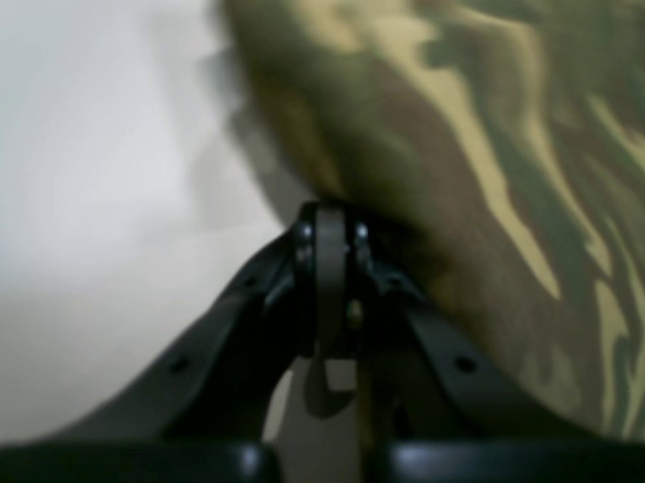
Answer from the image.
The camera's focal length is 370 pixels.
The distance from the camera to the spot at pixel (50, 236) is one hundred eleven millimetres.
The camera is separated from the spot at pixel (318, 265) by ninety-six millimetres.
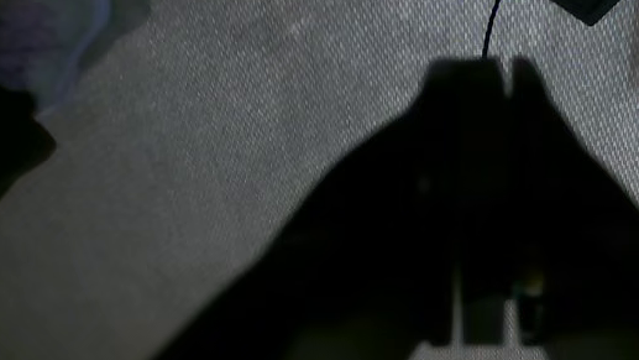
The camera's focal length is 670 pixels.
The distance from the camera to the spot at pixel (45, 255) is one thousand forty-five millimetres.
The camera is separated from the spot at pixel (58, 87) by eight hundred twenty-three millimetres.
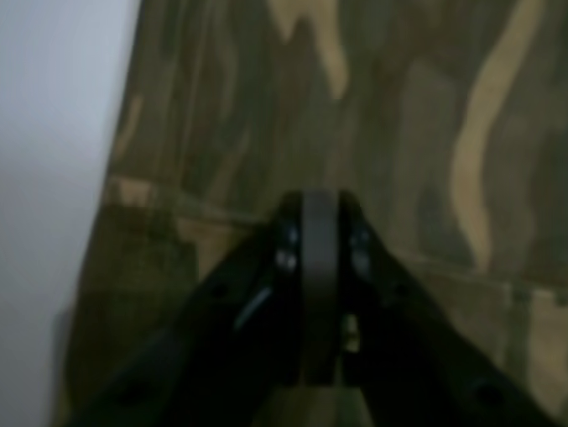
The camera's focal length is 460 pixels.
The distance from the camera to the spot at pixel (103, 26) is one hundred thirty-five millimetres.
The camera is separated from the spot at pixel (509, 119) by one hundred sixteen millimetres.
